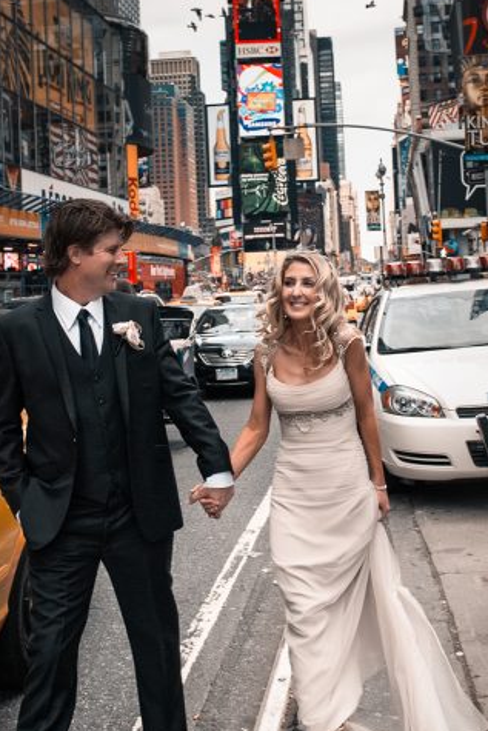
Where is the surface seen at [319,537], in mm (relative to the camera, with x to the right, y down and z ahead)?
(259, 583, 3590)

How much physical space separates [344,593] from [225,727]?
935 millimetres

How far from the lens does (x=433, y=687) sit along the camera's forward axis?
345 cm

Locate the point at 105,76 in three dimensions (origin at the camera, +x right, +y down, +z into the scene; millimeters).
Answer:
(-9787, -20397, 70012)

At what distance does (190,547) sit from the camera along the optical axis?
7277mm

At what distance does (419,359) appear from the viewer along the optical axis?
804 cm

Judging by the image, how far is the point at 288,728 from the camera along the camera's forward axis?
411cm

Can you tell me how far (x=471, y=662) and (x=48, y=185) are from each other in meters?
53.0

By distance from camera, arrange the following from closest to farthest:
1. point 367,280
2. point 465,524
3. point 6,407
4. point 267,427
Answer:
point 6,407 < point 267,427 < point 465,524 < point 367,280

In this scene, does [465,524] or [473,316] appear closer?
[465,524]

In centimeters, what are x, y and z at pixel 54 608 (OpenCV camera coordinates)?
(-56, 72, 314)

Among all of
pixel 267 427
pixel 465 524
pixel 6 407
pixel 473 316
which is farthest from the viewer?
pixel 473 316

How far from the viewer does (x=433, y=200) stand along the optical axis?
215 ft

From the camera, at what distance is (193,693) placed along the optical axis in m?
4.54

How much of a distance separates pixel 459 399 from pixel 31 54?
5123cm

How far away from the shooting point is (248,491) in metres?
9.21

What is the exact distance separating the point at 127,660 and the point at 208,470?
6.47ft

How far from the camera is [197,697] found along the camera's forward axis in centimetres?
449

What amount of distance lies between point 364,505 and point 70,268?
1.32 meters

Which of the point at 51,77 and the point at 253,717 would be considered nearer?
the point at 253,717

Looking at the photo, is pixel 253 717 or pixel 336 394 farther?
pixel 253 717

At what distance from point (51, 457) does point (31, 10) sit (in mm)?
55238

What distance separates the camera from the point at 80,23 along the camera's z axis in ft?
209
